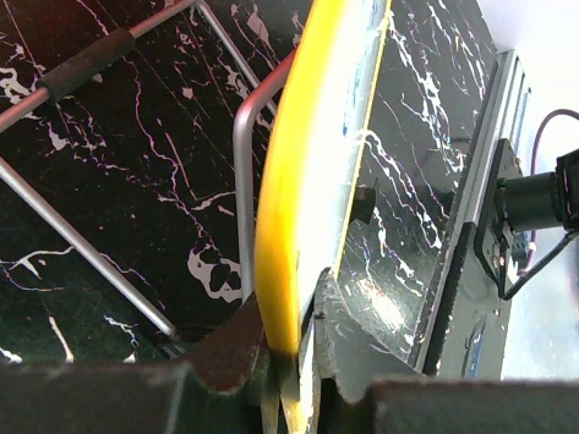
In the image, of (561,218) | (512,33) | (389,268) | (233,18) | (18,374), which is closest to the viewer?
(18,374)

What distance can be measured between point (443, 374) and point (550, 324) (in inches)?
13.74

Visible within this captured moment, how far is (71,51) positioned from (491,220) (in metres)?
0.420

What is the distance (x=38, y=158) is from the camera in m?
0.191

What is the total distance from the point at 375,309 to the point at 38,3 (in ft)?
0.890

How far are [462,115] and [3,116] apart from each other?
1.535ft

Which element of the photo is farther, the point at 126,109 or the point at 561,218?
the point at 561,218

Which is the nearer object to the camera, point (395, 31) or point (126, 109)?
point (126, 109)

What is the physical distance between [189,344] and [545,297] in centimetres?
58.6

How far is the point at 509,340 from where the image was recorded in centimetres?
52.6

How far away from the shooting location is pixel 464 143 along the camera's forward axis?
1.715 feet

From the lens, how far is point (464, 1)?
1.962 feet

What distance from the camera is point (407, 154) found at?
1.373 ft

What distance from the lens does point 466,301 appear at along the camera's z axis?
0.438 metres

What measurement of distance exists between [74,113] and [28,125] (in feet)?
0.066

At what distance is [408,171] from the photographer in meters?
0.416

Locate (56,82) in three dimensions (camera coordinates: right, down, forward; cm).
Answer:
(-9.6, -5.5, 19.8)

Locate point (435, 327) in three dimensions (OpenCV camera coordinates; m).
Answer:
(0.124, 0.094, 0.402)

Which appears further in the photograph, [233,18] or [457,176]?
[457,176]

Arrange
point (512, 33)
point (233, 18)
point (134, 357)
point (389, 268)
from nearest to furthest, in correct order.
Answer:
point (134, 357)
point (233, 18)
point (389, 268)
point (512, 33)

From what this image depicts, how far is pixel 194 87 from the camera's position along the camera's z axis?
25.5cm

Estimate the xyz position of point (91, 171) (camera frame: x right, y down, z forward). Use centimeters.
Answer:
(-8.5, -1.9, 20.6)

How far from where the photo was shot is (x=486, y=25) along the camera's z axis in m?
0.653
